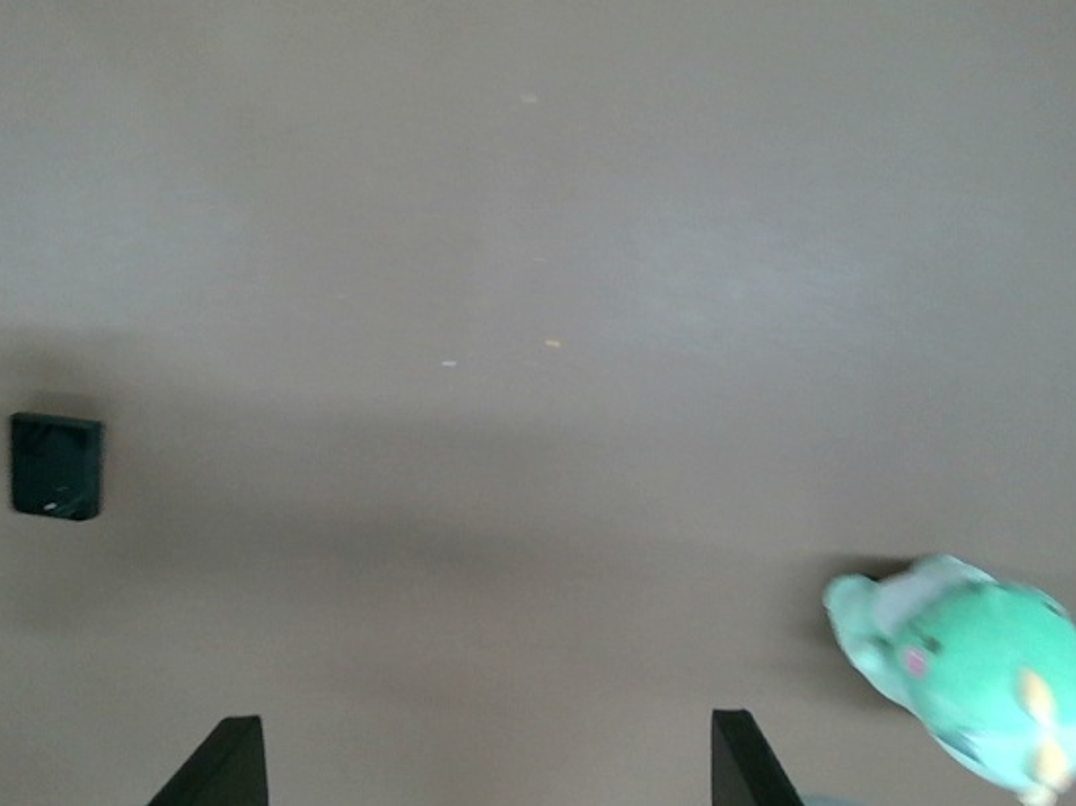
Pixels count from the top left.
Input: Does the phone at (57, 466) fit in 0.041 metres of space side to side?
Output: No.
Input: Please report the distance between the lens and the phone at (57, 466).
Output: Somewhere near 616 millimetres.
